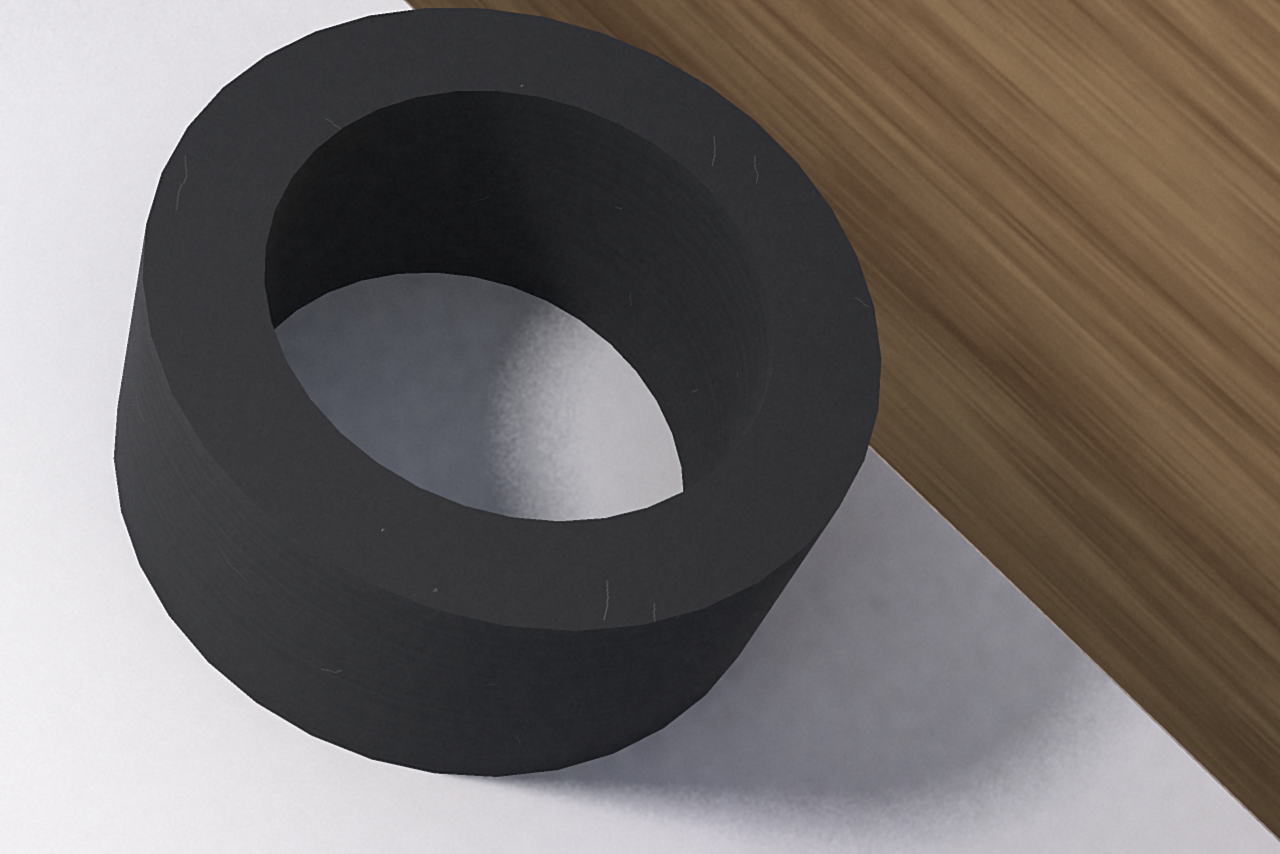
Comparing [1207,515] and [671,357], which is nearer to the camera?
[671,357]

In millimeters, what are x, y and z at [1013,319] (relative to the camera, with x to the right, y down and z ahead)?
(135, -39, 834)

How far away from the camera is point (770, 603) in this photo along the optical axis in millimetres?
345

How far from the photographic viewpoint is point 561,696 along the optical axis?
32.5 centimetres

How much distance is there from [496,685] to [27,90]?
0.144 m

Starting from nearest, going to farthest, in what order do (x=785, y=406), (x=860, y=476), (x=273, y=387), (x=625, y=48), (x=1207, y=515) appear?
(x=273, y=387) < (x=785, y=406) < (x=625, y=48) < (x=860, y=476) < (x=1207, y=515)

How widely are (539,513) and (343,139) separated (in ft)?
0.227

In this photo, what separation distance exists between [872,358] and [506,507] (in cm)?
6.6

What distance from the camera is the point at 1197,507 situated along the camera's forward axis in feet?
2.687

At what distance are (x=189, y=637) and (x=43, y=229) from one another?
0.078 m

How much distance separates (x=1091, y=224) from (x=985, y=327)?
0.246 ft

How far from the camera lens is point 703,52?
87.5 centimetres

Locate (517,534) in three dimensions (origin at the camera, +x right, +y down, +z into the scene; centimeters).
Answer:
(-1.7, 1.5, 31.3)

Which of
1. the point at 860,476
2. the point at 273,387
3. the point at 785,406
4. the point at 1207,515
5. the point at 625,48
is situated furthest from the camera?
the point at 1207,515

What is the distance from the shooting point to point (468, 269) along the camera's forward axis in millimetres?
393

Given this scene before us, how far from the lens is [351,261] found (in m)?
0.380

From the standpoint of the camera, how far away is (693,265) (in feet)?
1.203

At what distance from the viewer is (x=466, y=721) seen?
0.329m

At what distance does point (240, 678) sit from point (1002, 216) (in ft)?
1.704

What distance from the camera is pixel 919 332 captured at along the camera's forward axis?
2.863ft

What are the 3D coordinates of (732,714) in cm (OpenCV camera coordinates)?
(1.5, 4.5, 36.2)

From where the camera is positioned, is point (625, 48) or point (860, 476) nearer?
point (625, 48)
